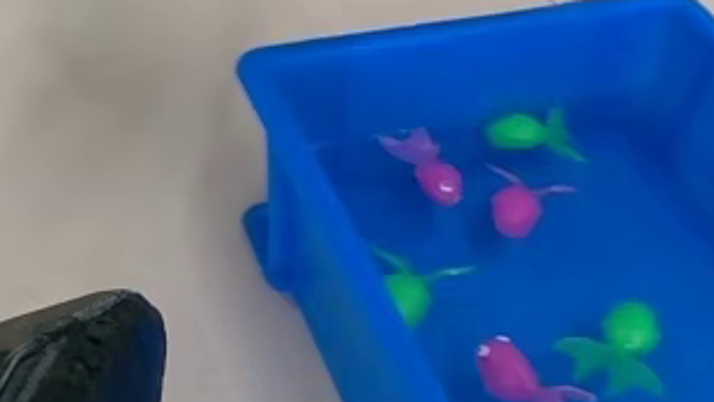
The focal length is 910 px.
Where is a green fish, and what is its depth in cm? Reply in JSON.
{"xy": [634, 331], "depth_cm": 31.5}
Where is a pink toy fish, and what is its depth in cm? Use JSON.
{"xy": [504, 370], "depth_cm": 29.7}
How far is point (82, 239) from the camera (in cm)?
34.4
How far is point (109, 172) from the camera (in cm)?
36.8
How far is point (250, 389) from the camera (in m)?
0.304
